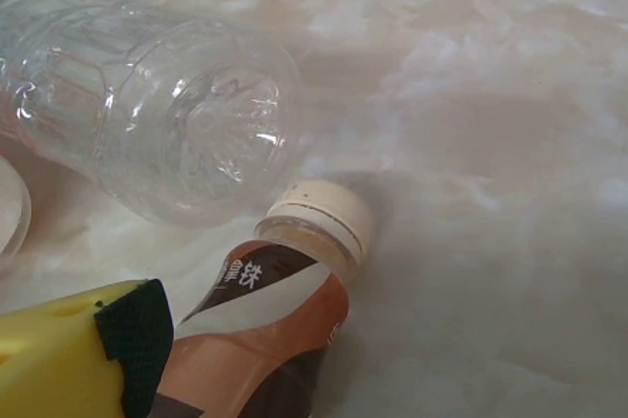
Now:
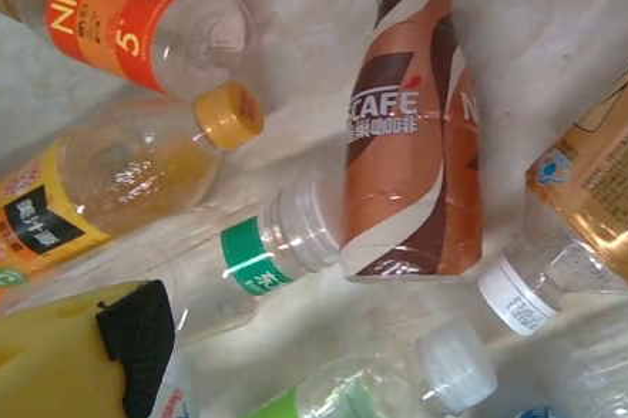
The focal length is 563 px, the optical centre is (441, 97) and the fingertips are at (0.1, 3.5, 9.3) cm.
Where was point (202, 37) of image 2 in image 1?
out of view
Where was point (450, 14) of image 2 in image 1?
[324, 350]
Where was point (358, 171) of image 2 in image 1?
out of view
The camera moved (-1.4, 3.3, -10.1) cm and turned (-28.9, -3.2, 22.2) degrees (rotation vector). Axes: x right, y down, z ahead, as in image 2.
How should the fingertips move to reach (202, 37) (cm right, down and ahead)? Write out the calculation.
Match in image 1: out of view, so can't triangulate
Depth ≈ 27.0 cm
Right of the camera = (x − centre x) × depth / focal length = (202 − 441) × 27.0 / 563 = -11.5 cm
Down from the camera = (y − centre y) × depth / focal length = (37 − 97) × 27.0 / 563 = -2.9 cm
From the fingertips = (right, down, depth) − fingertips = (-11.5, -2.9, 27.0) − (0.1, 3.5, 9.3) = (-11.6, -6.4, 17.7) cm
If I closed now, would that point be between the fingertips? no
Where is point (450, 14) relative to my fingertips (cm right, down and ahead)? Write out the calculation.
Match in image 1: (324, 350)
Lens distortion: small
Without the rotation = (324, 350) rotated by (28.9, 3.2, -22.2) degrees = (408, 73)
Disparity in y = 73 − 14 = 59 px
Pixels from centre = 73 − 97 = -24 px
Depth = (focal length × move down − pixels from centre × move ahead) / disparity = (563 × 3.3 − (-24) × (-10.1)) / 59 = (1857.9 − 242.4) / 59 = 1615.5 / 59 = 27.4 cm
Right of the camera = (x − centre x) × depth / focal length = (450 − 441) × 27.4 / 563 = 0.4 cm
Down from the camera = (y − centre y) × depth / focal length = (14 − 97) × 27.4 / 563 = -4.0 cm
From the fingertips = (right, down, depth) − fingertips = (0.4, -4.0, 27.4) − (0.1, 3.5, 9.3) = (0.3, -7.5, 18.1) cm
If I closed now, would that point be between the fingertips? no
